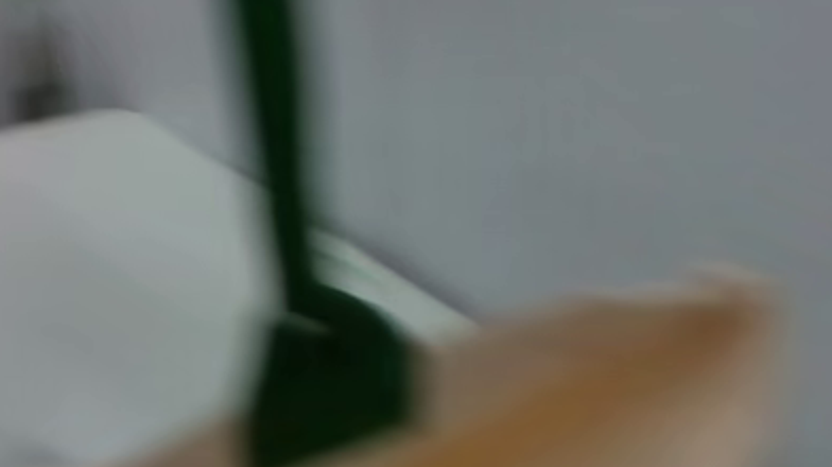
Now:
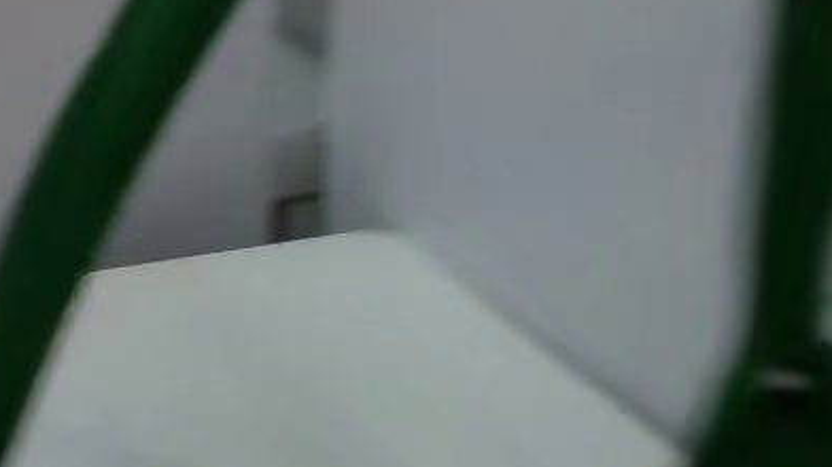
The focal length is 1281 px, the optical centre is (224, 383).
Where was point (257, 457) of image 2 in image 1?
[12, 307]
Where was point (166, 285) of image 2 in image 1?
out of view
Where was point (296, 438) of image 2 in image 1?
[47, 288]
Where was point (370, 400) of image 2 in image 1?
[114, 251]
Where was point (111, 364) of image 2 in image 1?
out of view
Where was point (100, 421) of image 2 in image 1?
out of view
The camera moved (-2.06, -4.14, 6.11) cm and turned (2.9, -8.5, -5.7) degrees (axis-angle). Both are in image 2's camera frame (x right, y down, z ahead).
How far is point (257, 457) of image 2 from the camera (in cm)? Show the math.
Same point in image 1: (12, 307)
Lens distortion: small
Without the rotation = (12, 307) rotated by (-2.9, 8.5, 5.7) degrees = (209, 362)
Disparity in y = 362 - 457 = -95 px
Pixels from centre = 362 - 383 = -21 px
Depth = (focal length × move down - pixels from centre × move ahead) / disparity = (1281 × (-4.14) - (-21) × 6.11) / (-95) = (-5303.34 - (-128.31)) / (-95) = -5175.03 / (-95) = 54.5 cm
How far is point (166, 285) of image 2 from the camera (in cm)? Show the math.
Same point in image 1: out of view, so can't triangulate
Depth by eye ≈ 69.6 cm
